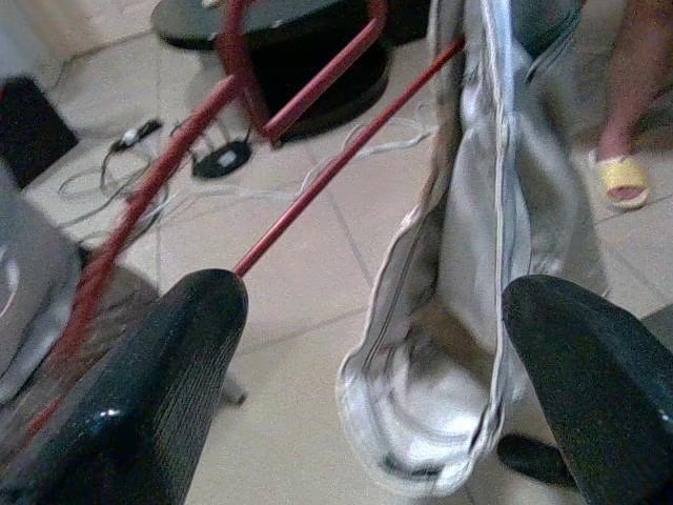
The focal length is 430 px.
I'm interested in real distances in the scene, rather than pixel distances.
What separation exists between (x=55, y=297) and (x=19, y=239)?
102mm

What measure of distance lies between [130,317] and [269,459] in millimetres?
425

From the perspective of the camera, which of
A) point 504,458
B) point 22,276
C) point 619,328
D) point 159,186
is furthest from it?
point 504,458

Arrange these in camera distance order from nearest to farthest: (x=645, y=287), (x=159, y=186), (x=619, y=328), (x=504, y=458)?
(x=619, y=328) → (x=159, y=186) → (x=504, y=458) → (x=645, y=287)

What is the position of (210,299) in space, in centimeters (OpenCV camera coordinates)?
(-2.5, 0.9, 8.4)

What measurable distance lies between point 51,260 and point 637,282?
117.9cm

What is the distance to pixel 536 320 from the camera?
90 mm

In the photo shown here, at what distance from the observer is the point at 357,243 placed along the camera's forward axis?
1.168 meters

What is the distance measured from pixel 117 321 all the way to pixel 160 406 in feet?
2.076

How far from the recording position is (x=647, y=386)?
6.0 cm

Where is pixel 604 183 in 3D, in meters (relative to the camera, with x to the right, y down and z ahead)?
(0.751, -0.195, 1.202)

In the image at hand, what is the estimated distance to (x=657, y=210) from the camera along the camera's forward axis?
43.96 inches

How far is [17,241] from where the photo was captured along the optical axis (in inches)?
21.35

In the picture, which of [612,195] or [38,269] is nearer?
[38,269]

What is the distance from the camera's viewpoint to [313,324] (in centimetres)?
101.9

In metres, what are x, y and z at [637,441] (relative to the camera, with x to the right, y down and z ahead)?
(0.043, 0.027, 0.061)

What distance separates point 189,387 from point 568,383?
67 mm

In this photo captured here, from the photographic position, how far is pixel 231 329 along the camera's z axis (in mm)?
96

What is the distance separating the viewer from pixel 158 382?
0.062 meters

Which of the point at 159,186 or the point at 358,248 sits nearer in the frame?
the point at 159,186

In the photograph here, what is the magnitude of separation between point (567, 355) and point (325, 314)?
3.160ft

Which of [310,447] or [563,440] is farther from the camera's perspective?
[310,447]

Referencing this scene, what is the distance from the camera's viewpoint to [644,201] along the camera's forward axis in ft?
3.742
